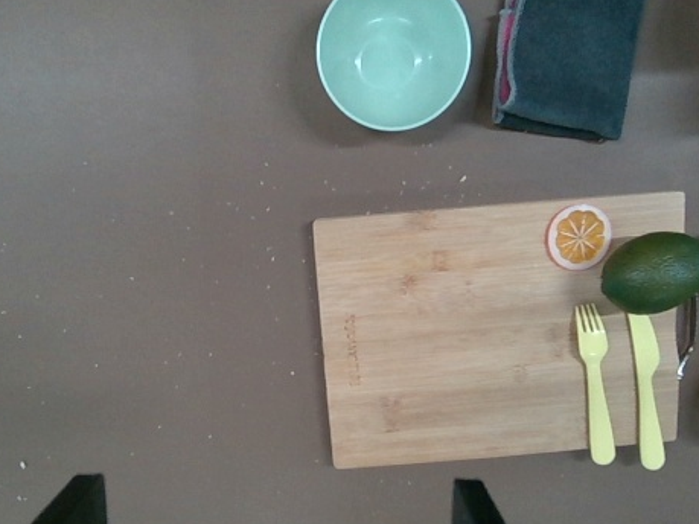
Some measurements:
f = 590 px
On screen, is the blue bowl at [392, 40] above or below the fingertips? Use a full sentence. The blue bowl at [392, 40] appears above the fingertips in the image.
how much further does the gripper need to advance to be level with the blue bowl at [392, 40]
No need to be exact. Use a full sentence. Along where the gripper points, the separation between its tips and the blue bowl at [392, 40] is 14 inches.
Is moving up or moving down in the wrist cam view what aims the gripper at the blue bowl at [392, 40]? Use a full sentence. To be aimed dead at the blue bowl at [392, 40], I should move in my camera view up.
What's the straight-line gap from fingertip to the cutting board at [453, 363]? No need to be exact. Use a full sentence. The distance separating the cutting board from the fingertips is 16 inches.
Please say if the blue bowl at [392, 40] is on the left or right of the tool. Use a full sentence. With the gripper as reference, the blue bowl at [392, 40] sits to the right.
